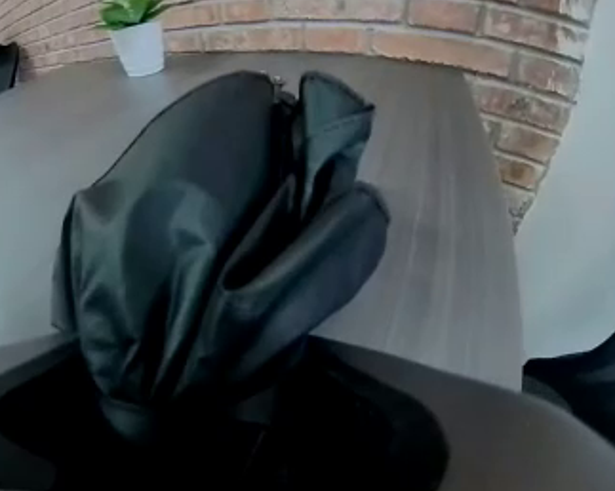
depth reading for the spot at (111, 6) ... 0.31 m
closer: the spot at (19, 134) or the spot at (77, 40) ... the spot at (19, 134)
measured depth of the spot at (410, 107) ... 0.31 m
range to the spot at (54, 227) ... 0.14 m
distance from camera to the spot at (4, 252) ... 0.12 m
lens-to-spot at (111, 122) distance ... 0.26 m
